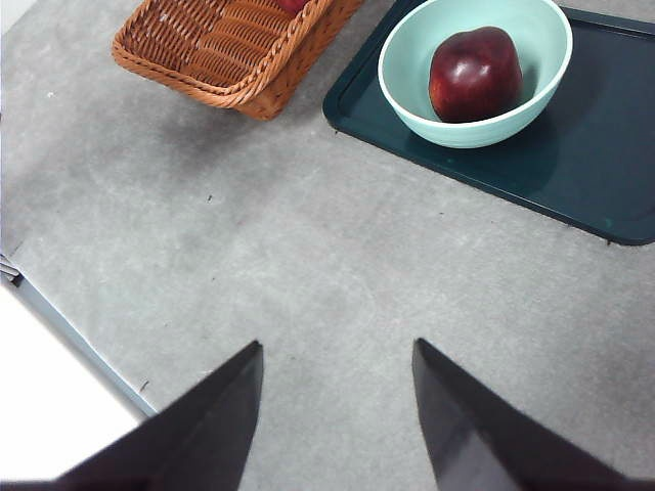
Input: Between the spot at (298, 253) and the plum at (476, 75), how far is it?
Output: Approx. 172mm.
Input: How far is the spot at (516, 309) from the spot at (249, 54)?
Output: Approx. 334mm.
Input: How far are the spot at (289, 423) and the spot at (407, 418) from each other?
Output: Approx. 76mm.
